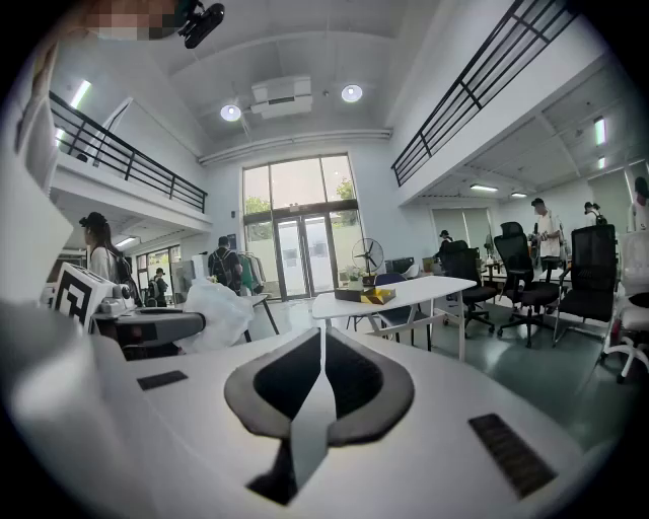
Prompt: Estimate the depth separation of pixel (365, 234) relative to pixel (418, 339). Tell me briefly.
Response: Around 264 centimeters, I think.

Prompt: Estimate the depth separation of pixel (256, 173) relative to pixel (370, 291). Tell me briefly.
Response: Around 335 centimeters, I think.

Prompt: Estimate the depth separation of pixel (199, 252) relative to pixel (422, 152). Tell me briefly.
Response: Around 104 centimeters, I think.

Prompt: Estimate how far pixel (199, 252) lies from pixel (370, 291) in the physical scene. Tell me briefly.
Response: My estimate is 504 centimeters.

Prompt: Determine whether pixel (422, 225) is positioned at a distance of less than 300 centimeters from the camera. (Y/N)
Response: N.

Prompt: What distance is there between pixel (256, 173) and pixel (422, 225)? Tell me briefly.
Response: About 553 centimeters, straight-line.

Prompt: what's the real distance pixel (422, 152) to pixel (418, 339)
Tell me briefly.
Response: Just about 382 centimeters.

